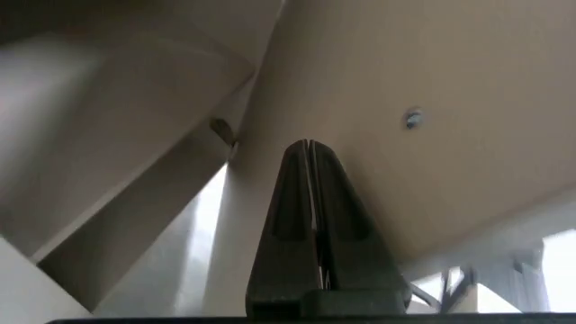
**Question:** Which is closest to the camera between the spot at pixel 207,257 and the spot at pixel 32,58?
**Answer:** The spot at pixel 32,58, I think.

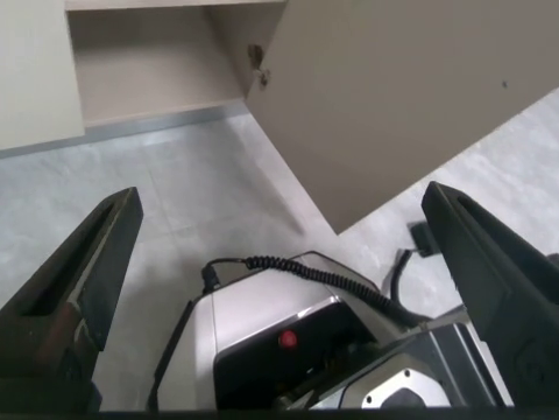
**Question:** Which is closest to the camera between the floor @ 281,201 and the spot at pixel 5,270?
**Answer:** The spot at pixel 5,270, I think.

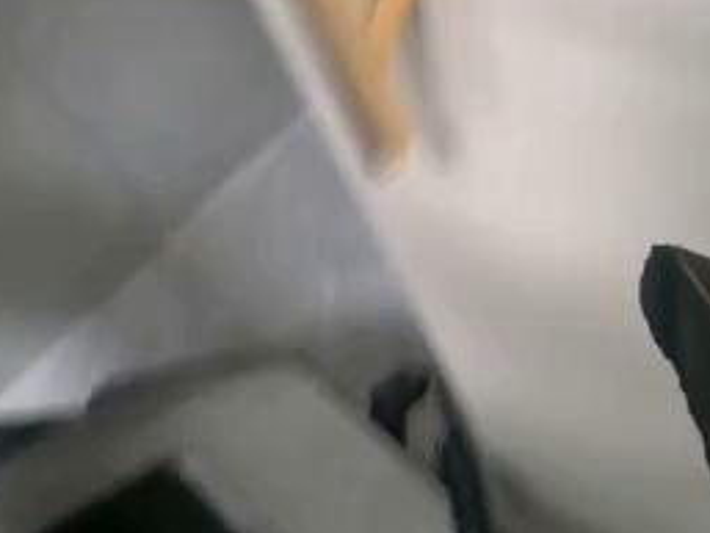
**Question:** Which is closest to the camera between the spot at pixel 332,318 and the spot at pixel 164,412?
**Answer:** The spot at pixel 164,412, I think.

